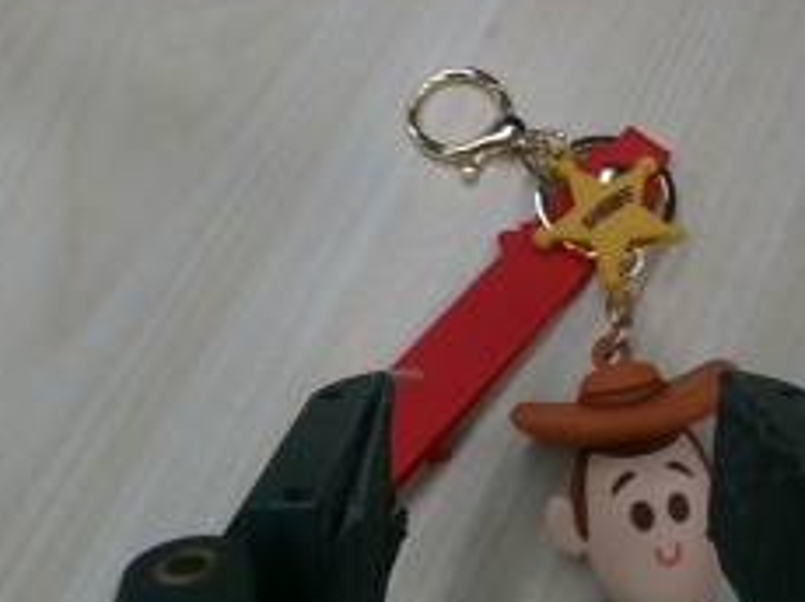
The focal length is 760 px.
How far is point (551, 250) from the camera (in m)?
0.157
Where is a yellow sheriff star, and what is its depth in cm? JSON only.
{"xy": [610, 225], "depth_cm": 15.2}
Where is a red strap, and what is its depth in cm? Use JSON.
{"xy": [453, 362], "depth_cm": 14.9}
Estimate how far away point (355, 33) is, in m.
0.179
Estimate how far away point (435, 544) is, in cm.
15.2
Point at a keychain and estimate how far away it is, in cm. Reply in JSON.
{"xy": [631, 523], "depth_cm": 12.7}
